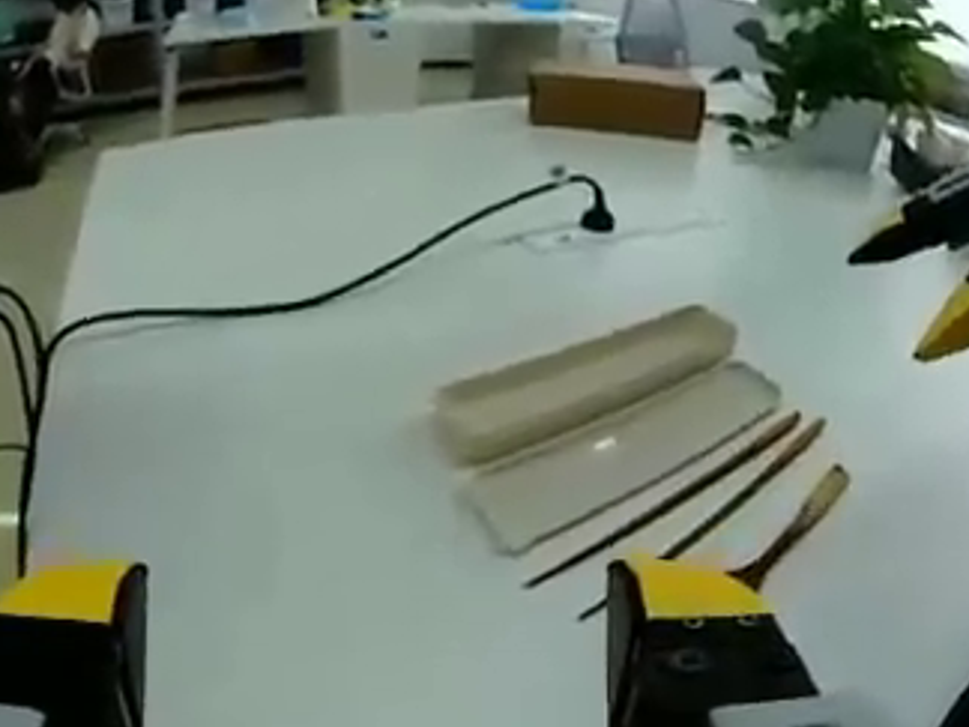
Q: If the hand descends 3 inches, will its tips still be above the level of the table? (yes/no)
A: Yes
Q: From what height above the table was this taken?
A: Roughly 11 inches
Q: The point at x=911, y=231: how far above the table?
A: Roughly 6 inches
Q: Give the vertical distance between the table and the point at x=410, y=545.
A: Roughly 0 inches
